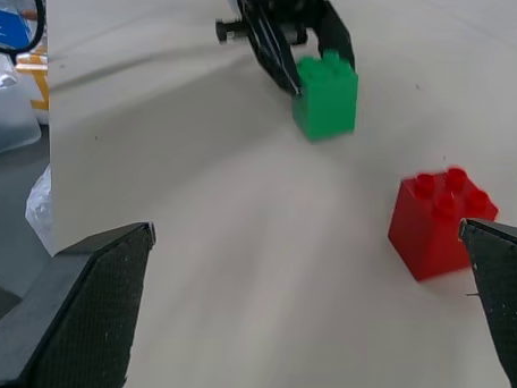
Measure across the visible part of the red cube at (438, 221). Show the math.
Actual size ≈ 5.0 cm
Endpoints: (388, 236), (494, 206)
Size in the image = √((494 - 388)² + (236 - 206)²) = 110 px
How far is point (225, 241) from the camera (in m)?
0.218
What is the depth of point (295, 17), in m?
0.314
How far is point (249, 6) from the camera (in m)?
0.296
